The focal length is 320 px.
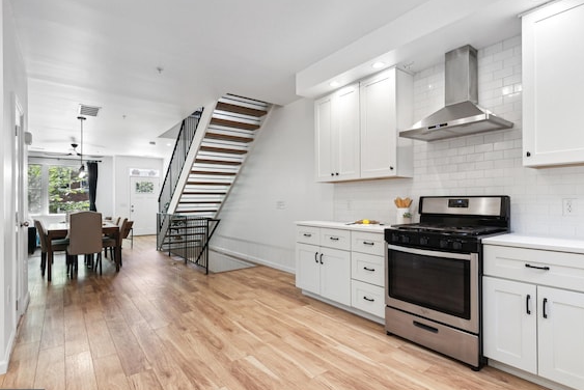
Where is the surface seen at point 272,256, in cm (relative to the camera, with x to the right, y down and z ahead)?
(-34, 109, 566)

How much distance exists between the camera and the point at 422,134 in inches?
112

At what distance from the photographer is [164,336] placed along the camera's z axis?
2859 mm

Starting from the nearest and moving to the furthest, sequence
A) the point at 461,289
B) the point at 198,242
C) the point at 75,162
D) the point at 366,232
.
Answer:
the point at 461,289, the point at 366,232, the point at 198,242, the point at 75,162

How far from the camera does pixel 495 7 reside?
7.11 feet

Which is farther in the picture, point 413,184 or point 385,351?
point 413,184

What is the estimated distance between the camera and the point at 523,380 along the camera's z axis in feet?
6.80

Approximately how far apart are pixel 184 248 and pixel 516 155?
19.0 feet

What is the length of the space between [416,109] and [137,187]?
10.2 metres

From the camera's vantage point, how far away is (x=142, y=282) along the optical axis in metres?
4.73

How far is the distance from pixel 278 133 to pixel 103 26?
3.04m

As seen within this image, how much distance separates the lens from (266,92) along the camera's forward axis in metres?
4.73

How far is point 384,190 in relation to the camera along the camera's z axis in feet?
11.9

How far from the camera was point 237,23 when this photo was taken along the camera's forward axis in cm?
290

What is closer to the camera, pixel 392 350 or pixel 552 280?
pixel 552 280

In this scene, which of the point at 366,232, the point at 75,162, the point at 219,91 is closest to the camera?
the point at 366,232

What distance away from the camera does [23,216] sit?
345 cm

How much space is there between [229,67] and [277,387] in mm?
3352

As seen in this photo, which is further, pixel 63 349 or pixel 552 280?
pixel 63 349

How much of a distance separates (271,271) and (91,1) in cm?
414

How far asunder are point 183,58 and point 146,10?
35.7 inches

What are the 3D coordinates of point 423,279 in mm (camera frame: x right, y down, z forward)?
(1067, 682, 2540)

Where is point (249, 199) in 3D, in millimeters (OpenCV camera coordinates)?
(-844, 90, 6441)
